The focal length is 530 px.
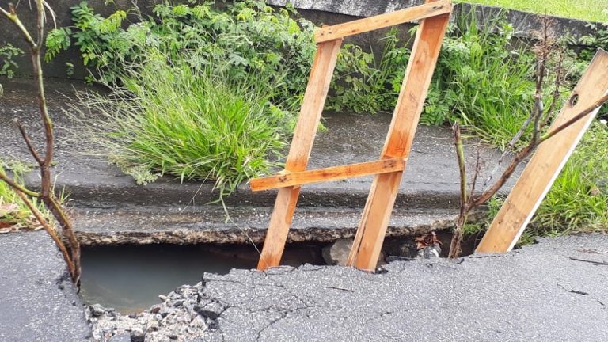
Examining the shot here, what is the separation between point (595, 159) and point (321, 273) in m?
2.54

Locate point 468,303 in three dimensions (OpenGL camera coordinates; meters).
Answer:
(0.86, -0.69, -2.77)

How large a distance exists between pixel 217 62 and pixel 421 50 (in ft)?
6.26

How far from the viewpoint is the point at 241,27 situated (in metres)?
4.09

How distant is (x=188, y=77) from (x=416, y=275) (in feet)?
6.69

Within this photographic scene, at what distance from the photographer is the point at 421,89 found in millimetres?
2650

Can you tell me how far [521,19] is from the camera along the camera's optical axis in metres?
5.30

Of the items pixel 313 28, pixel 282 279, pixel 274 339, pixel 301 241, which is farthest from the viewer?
pixel 313 28

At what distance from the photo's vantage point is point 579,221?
12.2 feet

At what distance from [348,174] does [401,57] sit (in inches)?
101

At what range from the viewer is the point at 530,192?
10.8 ft

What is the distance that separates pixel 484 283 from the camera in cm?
295

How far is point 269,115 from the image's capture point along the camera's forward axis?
3.81 m

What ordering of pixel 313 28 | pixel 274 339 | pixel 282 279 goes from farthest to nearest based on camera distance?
pixel 313 28 → pixel 282 279 → pixel 274 339

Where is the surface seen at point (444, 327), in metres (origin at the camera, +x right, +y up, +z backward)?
(0.68, -0.75, -2.56)

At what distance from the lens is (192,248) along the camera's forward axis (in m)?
3.35

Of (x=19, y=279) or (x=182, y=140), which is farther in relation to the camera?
(x=182, y=140)

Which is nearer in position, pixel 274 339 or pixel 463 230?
pixel 274 339

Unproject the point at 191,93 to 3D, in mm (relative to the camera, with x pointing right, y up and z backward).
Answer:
(-735, 507, -3486)

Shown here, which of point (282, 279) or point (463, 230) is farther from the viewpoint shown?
point (463, 230)

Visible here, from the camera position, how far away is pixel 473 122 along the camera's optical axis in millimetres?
4922

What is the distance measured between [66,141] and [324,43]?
6.34ft

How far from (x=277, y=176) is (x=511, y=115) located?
295cm
